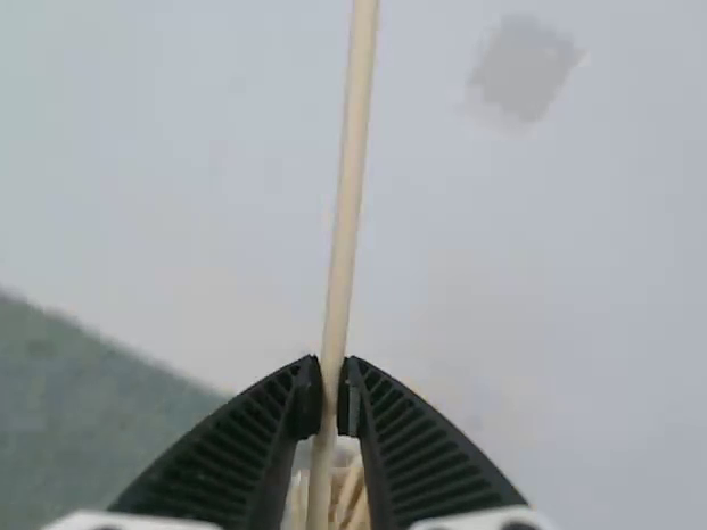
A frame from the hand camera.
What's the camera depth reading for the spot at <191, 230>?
The range from the camera to the spot at <191, 230> is 46.0 cm.
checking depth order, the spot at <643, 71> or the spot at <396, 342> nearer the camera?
Of the spot at <643, 71> and the spot at <396, 342>, the camera is closer to the spot at <643, 71>.
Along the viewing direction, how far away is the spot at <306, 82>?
Along the camera's viewing axis, the spot at <306, 82> is 38.1 cm out.
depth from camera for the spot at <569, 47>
The camera is separated from the spot at <569, 47> by 32.5 cm.
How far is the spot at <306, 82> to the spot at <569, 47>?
The straight-line distance between the spot at <306, 82> and the spot at <569, 47> is 18.0 cm.
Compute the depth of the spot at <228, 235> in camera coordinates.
The spot at <228, 235> is at a depth of 45.5 cm.
